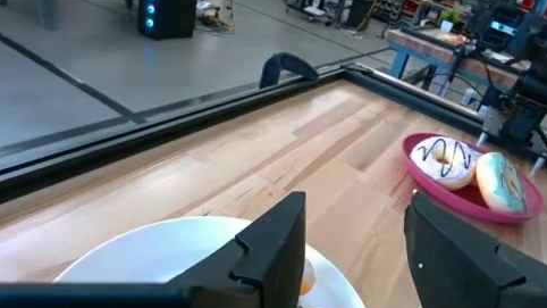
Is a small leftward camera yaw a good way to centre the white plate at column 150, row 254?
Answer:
yes
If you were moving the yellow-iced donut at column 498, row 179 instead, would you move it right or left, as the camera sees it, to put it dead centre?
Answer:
left
